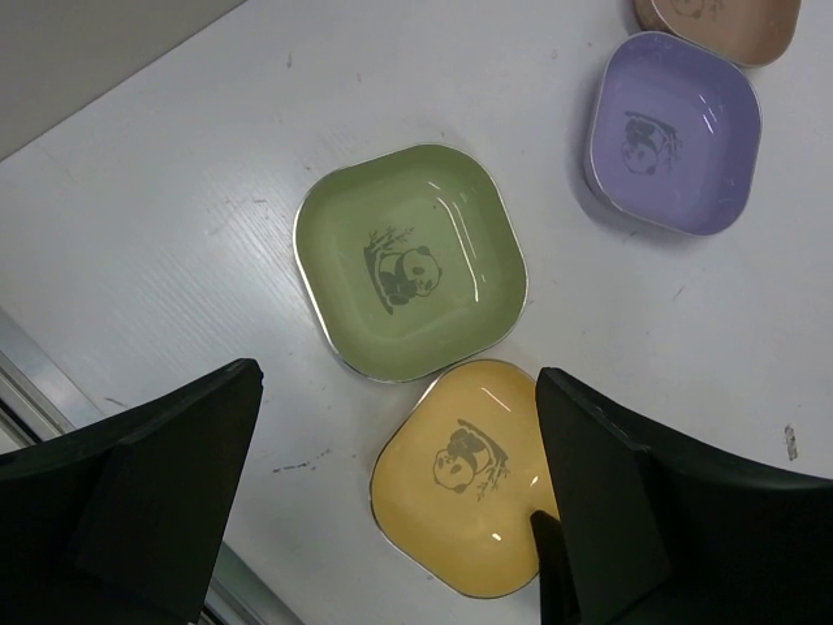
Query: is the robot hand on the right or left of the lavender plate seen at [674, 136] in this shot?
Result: left
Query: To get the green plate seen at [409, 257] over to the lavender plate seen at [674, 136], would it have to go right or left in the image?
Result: right
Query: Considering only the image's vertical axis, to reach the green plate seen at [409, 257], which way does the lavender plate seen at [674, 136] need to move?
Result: down
